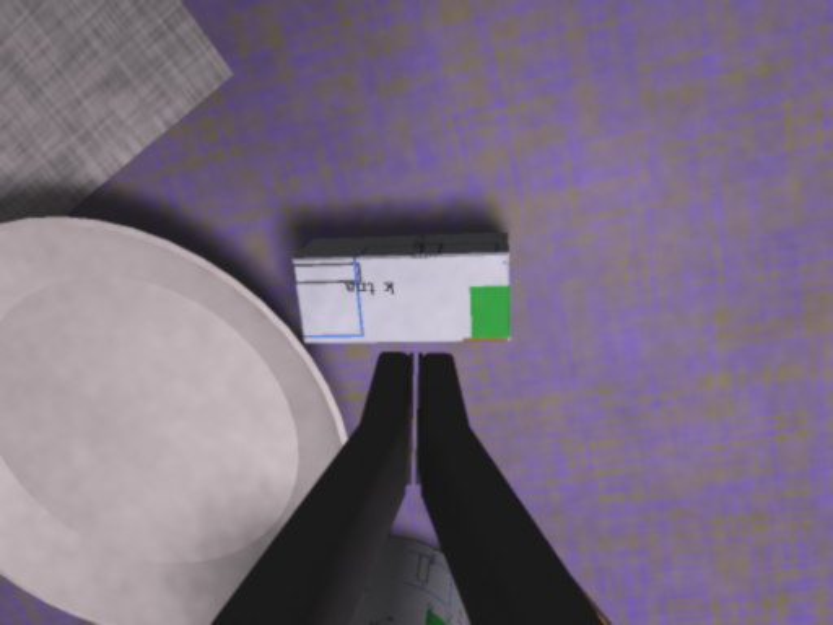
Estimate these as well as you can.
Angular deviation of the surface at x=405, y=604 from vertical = 0 deg
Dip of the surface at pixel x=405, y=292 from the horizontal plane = 0 deg
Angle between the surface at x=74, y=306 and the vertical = 90 deg
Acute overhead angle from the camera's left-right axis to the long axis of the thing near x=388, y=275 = 4 deg
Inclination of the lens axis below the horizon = 67 deg
